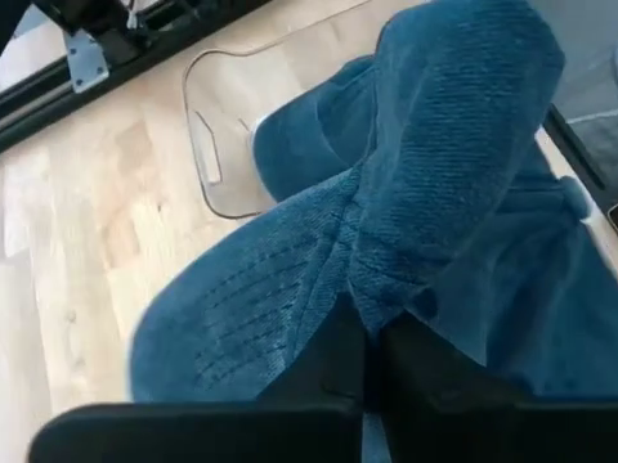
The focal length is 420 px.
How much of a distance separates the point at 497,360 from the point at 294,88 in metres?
0.408

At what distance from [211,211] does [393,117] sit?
382mm

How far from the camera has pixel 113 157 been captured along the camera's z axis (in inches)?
20.36

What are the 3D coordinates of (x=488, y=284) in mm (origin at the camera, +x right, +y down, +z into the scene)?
(53, 16, 121)

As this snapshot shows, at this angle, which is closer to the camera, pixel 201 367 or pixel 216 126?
pixel 201 367

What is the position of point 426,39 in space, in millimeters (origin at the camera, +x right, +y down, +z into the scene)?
(25, -41, 87)

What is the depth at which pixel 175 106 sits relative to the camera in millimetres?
513

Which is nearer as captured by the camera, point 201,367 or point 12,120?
point 201,367

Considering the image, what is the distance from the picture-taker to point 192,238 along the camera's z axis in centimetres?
45.3

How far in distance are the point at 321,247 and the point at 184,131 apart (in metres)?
0.419

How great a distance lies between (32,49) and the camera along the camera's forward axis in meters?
0.610

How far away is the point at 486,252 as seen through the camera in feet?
0.390

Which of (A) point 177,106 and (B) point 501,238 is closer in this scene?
(B) point 501,238

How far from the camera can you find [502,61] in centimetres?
8.0

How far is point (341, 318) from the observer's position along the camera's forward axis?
89 millimetres

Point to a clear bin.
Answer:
(228, 142)

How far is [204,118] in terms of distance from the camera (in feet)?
1.629

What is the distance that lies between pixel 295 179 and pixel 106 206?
253 millimetres
